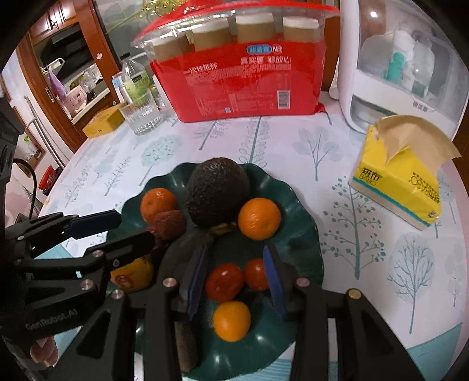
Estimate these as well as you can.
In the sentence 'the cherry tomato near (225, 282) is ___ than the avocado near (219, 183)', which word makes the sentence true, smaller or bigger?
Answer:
smaller
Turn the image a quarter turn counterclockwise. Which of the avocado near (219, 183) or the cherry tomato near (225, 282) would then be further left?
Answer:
the avocado
